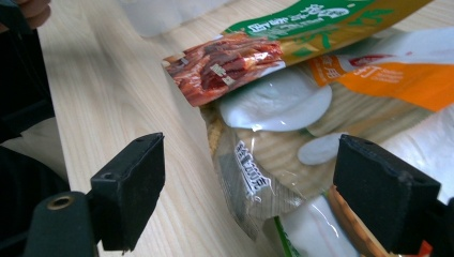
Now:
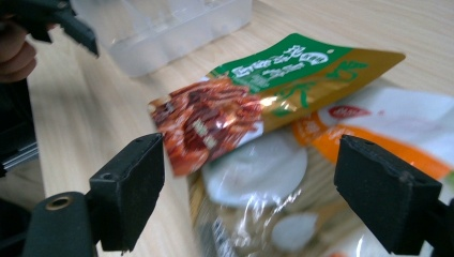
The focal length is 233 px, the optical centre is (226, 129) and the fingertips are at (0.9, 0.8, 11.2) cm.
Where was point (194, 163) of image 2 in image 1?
[213, 96]
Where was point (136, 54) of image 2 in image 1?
[151, 13]
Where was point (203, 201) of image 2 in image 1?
[223, 132]
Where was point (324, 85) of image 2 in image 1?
[347, 30]
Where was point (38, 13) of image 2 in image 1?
out of view
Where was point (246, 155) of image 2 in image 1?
[267, 92]
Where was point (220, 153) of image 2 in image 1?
[241, 84]
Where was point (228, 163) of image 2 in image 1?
[249, 96]
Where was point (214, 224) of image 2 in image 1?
[236, 149]
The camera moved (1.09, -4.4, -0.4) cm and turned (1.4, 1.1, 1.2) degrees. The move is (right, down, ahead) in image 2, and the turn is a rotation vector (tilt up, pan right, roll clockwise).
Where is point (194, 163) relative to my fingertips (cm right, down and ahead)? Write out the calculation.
Match in image 1: (213, 96)
Lens distortion: small
Corrected for the turn = (213, 96) rotated by (-1.4, -1.1, -1.2) degrees = (208, 102)
Parallax in y = 102 − 163 = -61 px
Pixels from centre = 102 − 129 = -27 px
Depth = (focal length × move down − pixels from centre × move ahead) / parallax = (233 × (-4.4) − (-27) × (-0.4)) / (-61) = (-1025.2 − 10.8) / (-61) = -1036 / (-61) = 17.0 cm
Right of the camera = (x − centre x) × depth / focal length = (194 − 226) × 17.0 / 233 = -2.3 cm
Down from the camera = (y − centre y) × depth / focal length = (163 − 129) × 17.0 / 233 = 2.5 cm
From the fingertips = (right, down, depth) − fingertips = (-2.3, 2.5, 17.0) − (0.9, 0.8, 11.2) = (-3.2, 1.7, 5.8) cm
Between the fingers? no
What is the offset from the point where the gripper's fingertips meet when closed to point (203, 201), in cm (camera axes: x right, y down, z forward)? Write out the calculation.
Match in image 1: (223, 132)
Lens distortion: small
Corrected for the turn = (223, 132) rotated by (-1.4, -1.1, -1.2) degrees = (219, 138)
Parallax in y = 138 − 201 = -63 px
Pixels from centre = 138 − 129 = 9 px
Depth = (focal length × move down − pixels from centre × move ahead) / parallax = (233 × (-4.4) − 9 × (-0.4)) / (-63) = (-1025.2 − (-3.6)) / (-63) = -1021.6 / (-63) = 16.2 cm
Right of the camera = (x − centre x) × depth / focal length = (203 − 226) × 16.2 / 233 = -1.6 cm
Down from the camera = (y − centre y) × depth / focal length = (201 − 129) × 16.2 / 233 = 5.0 cm
From the fingertips = (right, down, depth) − fingertips = (-1.6, 5.0, 16.2) − (0.9, 0.8, 11.2) = (-2.5, 4.2, 5.0) cm
Between the fingers? no
